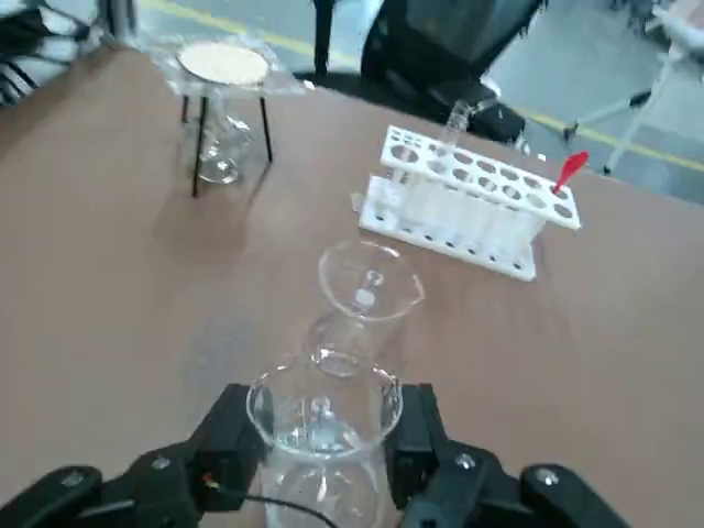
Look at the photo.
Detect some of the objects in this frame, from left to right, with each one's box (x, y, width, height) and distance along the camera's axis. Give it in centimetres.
white round gauze pad: [178, 42, 90, 44], 40.8 cm
black metal tripod stand: [180, 96, 93, 102], 39.9 cm
black office chair: [297, 0, 250, 143], 136.9 cm
white test tube rack: [359, 125, 222, 157], 46.9 cm
red plastic dropper: [552, 151, 36, 43], 45.9 cm

